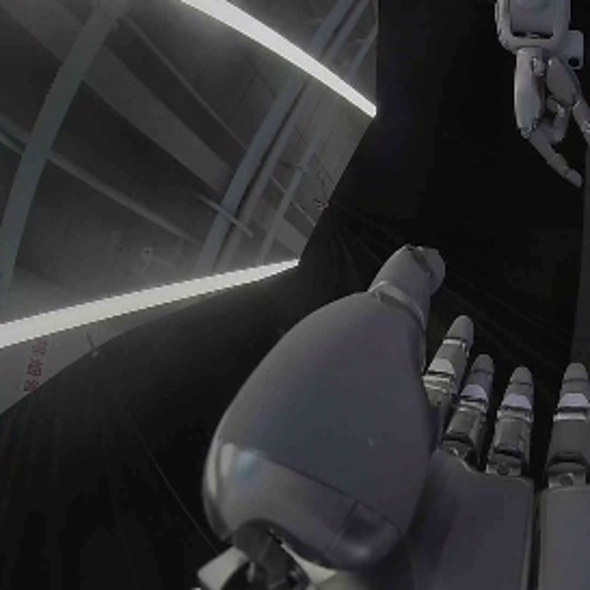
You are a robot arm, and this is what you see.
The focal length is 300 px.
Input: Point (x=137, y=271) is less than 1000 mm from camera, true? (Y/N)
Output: N
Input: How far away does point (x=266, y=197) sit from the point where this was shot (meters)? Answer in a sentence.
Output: Along the camera's viewing axis, point (x=266, y=197) is 2.567 m out.
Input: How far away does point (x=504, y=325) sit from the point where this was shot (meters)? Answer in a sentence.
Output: Point (x=504, y=325) lies at roughly 0.884 m from the camera.
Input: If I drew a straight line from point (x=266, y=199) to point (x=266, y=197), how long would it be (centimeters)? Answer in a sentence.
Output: Taking depth into account, point (x=266, y=199) and point (x=266, y=197) are 1.6 cm apart.
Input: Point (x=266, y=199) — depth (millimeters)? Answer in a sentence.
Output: The distance between the lens and point (x=266, y=199) is 2575 mm.
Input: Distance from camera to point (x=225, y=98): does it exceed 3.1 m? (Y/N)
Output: N
